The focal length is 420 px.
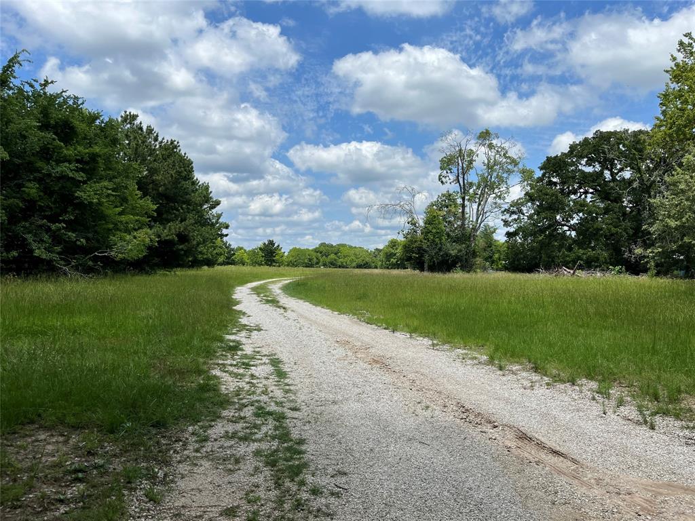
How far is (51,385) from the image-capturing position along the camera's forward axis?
5070 millimetres

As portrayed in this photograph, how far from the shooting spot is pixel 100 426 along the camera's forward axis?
14.4 feet

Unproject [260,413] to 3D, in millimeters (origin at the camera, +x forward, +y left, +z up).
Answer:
(5219, 1092, -1916)

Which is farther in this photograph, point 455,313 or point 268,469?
point 455,313

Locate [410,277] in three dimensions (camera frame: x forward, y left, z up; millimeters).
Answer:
(28766, -4378, -1147)

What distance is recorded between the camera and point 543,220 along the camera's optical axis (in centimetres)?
4353

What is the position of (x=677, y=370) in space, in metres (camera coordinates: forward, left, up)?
(6.84, -5.41, -1.81)

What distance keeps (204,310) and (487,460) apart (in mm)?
10875

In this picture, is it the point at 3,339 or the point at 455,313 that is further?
the point at 455,313

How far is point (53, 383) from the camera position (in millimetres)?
5137

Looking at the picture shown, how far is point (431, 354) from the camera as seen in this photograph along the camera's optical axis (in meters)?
8.83

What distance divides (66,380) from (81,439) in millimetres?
1515

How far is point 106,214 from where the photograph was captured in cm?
2247

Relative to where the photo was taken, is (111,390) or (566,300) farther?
(566,300)

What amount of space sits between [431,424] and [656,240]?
41.1m

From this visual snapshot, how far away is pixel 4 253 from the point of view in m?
17.2

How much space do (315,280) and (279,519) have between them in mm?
28621

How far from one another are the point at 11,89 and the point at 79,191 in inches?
216

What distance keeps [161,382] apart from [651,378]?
745 centimetres

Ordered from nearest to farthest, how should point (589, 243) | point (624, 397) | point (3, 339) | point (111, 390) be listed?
point (111, 390), point (624, 397), point (3, 339), point (589, 243)

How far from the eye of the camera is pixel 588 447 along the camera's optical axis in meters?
4.40

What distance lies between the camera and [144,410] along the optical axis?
4.85 meters

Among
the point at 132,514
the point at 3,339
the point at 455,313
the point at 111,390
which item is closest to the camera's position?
the point at 132,514
